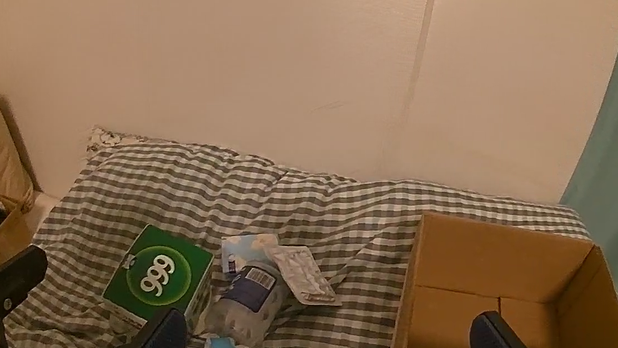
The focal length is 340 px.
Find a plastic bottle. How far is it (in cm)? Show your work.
Pixel: (245, 311)
Opposite edges: (226, 290), (273, 317)
Span in the image = √((273 - 226)² + (317 - 290)²) = 54 px
Physical span ≈ 5.4 cm
Distance = focal length · physical span / span in the image = 340 · 5.4 / 54 = 34.0 cm
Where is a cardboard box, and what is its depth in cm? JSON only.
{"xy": [550, 286], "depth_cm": 33.9}
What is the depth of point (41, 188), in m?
0.646
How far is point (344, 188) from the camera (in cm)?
48.6
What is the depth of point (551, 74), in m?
0.403
